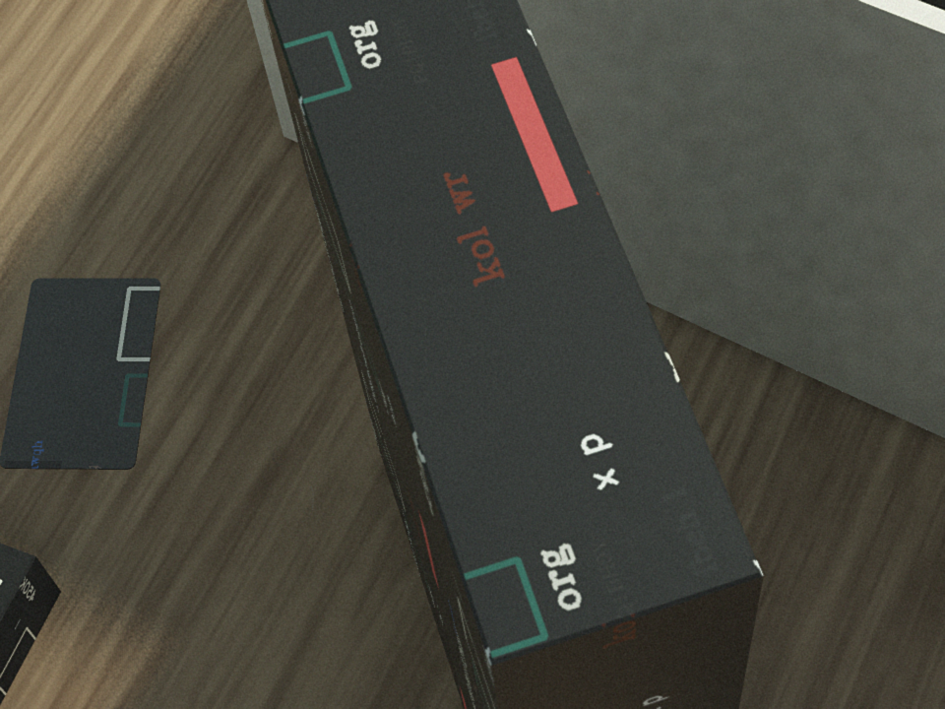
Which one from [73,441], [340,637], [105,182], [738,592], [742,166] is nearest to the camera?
[738,592]

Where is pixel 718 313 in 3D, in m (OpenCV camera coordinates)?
(0.094, -0.016, 0.707)

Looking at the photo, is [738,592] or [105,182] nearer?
[738,592]

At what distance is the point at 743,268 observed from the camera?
2.198 feet

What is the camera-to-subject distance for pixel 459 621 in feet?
1.489

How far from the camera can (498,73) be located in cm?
43.5

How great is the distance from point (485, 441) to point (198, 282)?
38.4cm

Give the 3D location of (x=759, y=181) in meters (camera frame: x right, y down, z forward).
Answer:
(0.097, -0.058, 0.619)

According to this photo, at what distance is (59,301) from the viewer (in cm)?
75.1

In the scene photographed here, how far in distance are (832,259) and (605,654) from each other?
0.940ft

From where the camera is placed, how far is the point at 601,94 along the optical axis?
0.626m

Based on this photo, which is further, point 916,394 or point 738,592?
point 916,394

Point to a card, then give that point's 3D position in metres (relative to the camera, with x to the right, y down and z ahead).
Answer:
(82,374), at (-0.156, 0.008, 0.733)

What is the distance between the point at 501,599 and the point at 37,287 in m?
0.432

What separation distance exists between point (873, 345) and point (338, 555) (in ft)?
0.696

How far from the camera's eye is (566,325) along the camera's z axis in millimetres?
401

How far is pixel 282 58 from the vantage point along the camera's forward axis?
46.1 cm

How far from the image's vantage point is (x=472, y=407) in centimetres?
39.3
